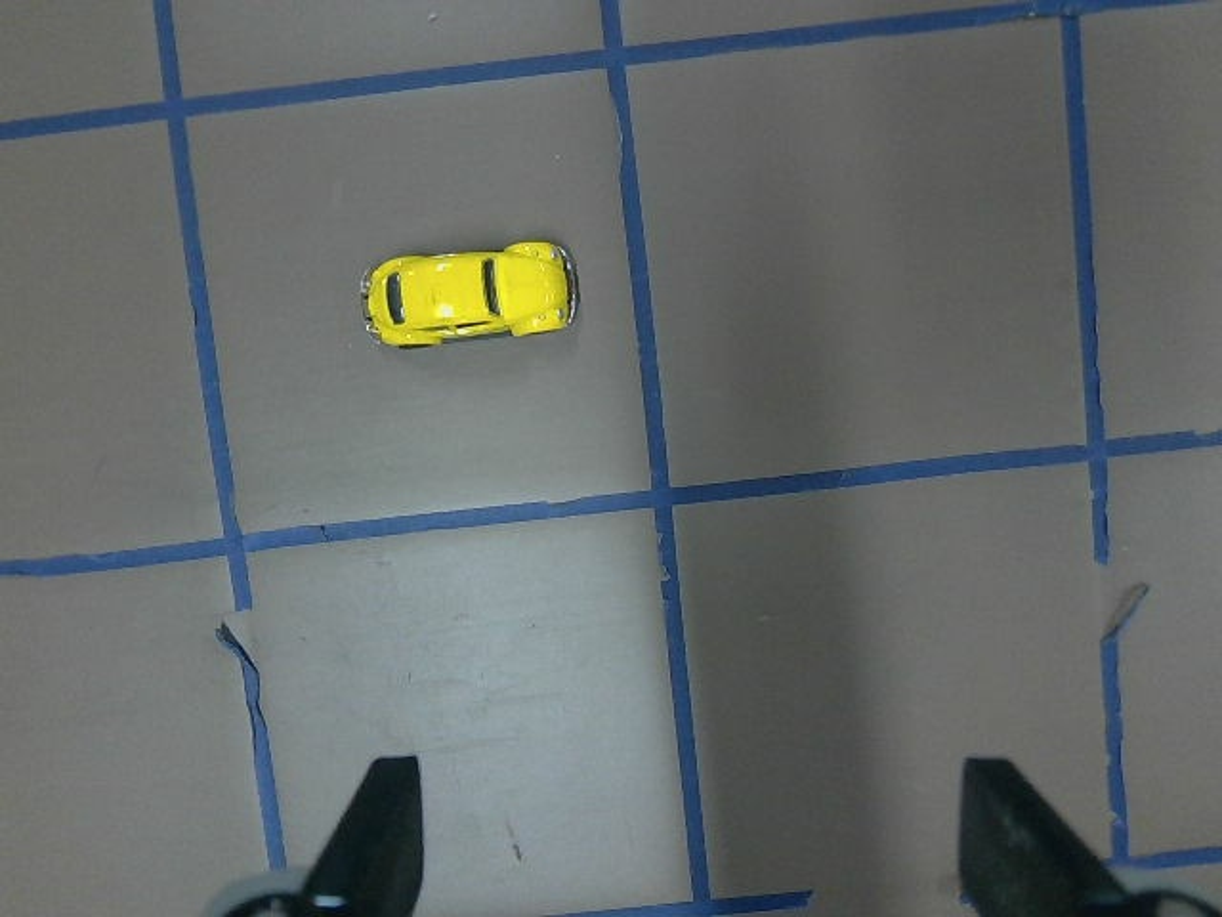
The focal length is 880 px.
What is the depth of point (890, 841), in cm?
50.6
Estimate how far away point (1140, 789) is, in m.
0.503
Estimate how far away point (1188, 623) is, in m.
0.496
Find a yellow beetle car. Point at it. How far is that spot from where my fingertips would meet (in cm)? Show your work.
Where the fingertips would meet: pixel (684, 778), depth ≈ 16.0 cm
Yellow beetle car: pixel (426, 300), depth ≈ 45.7 cm
Forward = object depth - fingertip depth = 45.7 - 16.0 = 29.7 cm
Right of the fingertips ≈ -11.1 cm
Down from the fingertips ≈ -13.9 cm
Straight-line distance = sqrt(forward^2 + right^2 + down^2) = sqrt(29.7^2 + (-11.1)^2 + (-13.9)^2) = 34.6 cm
